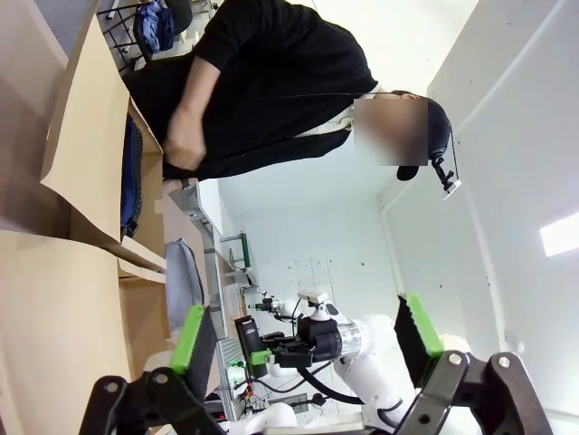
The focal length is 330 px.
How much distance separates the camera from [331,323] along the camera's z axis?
0.637 m

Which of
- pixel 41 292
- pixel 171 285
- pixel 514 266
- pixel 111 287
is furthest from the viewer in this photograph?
pixel 514 266

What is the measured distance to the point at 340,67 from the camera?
26.81 inches

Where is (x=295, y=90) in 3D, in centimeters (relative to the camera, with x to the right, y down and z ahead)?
(1.4, -30.1, 70.7)

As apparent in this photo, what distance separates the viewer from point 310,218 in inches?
161.49

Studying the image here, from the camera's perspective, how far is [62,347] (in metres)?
0.223

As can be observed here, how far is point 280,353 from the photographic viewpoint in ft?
1.814

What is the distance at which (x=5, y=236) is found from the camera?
0.195 m

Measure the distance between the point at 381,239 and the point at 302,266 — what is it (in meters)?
1.080

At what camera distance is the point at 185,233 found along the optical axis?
100.6 cm

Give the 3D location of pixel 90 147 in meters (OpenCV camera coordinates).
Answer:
(-0.216, -0.082, 0.306)

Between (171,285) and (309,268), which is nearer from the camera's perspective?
(171,285)

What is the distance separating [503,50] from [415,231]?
2.165 meters

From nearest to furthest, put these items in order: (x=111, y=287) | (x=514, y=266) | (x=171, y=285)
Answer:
(x=111, y=287) → (x=171, y=285) → (x=514, y=266)

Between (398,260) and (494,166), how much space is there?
196.9cm

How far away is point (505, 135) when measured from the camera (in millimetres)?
2049

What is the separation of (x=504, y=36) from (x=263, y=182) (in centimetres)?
278.5

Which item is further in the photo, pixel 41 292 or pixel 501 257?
pixel 501 257

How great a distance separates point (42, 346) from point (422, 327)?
27.3 centimetres

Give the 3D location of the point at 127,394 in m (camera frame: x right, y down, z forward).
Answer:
(-0.054, 0.057, 0.090)

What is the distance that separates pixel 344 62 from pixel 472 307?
2.617 m

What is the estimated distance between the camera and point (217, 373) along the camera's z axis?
109.8cm

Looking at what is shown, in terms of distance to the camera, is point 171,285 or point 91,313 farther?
point 171,285
